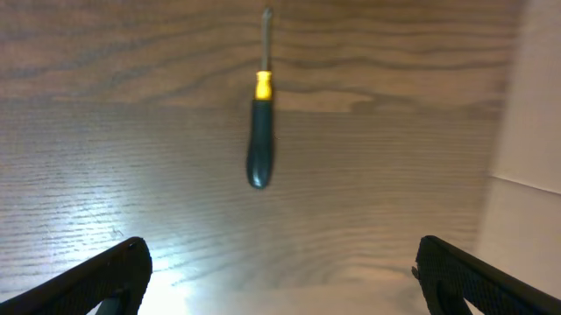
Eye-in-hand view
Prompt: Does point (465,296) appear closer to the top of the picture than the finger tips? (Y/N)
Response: N

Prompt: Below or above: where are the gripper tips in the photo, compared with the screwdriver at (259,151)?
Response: below

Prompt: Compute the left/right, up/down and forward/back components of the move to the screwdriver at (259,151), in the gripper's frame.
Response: 0.016 m left, 0.025 m down and 0.148 m forward

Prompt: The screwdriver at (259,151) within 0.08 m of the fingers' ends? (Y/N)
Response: N

